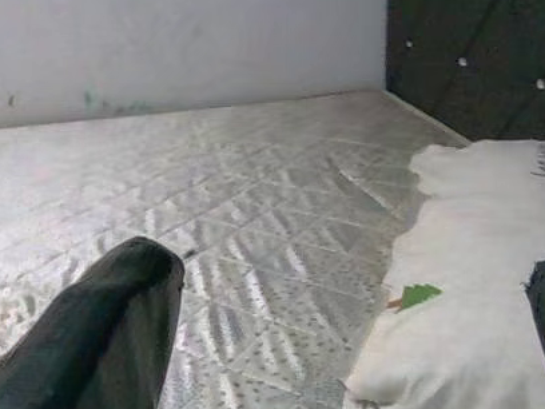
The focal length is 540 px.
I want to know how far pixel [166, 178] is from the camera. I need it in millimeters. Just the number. 1133
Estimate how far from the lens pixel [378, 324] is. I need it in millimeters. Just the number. 522
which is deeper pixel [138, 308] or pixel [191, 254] pixel [191, 254]
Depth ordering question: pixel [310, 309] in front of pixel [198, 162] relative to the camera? yes
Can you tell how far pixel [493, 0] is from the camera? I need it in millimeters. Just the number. 1094
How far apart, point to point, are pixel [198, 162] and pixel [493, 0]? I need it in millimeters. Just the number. 694
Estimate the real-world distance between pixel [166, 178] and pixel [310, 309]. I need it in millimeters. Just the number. 532
